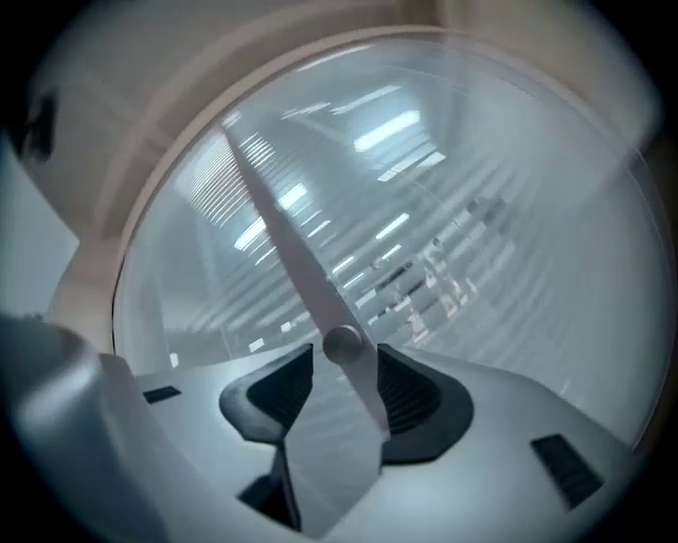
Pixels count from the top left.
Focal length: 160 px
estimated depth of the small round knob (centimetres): 12.2
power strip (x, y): not in this picture
